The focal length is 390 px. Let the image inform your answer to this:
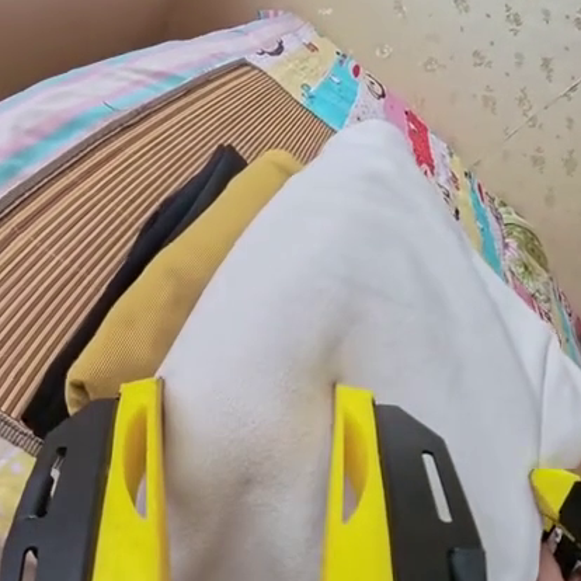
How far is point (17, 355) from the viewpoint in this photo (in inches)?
11.29

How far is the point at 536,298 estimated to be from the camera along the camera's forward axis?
4.720ft

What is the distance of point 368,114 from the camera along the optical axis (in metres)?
1.26

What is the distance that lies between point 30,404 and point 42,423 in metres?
0.02

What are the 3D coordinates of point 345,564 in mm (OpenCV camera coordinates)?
(12, 51, 62)

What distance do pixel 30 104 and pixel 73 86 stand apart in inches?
3.54

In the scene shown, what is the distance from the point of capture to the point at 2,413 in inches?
10.01

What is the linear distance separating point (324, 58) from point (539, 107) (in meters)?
0.93

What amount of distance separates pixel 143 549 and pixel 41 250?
1.242ft

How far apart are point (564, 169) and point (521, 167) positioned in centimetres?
21.3

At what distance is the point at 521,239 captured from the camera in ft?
5.17

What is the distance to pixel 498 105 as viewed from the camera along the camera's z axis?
5.076 ft

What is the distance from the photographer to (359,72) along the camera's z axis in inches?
61.14

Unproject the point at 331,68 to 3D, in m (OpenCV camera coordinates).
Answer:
(0.155, -0.802, 1.341)

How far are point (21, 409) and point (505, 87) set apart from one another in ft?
6.36

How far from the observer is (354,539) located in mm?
68

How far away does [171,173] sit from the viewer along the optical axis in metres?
0.52

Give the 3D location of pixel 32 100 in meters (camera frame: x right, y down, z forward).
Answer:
(-0.354, -0.298, 0.478)
